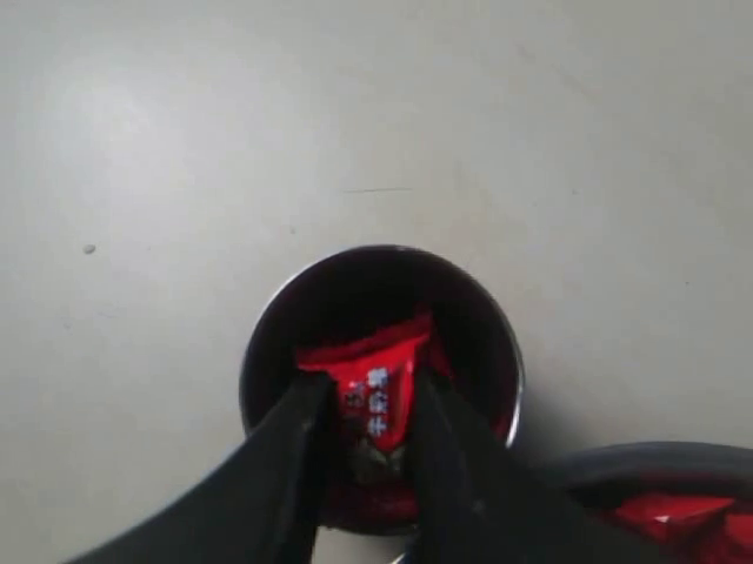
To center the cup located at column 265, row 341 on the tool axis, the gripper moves three centimetres left and zero centimetres up.
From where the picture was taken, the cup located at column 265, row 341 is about fifteen centimetres away.
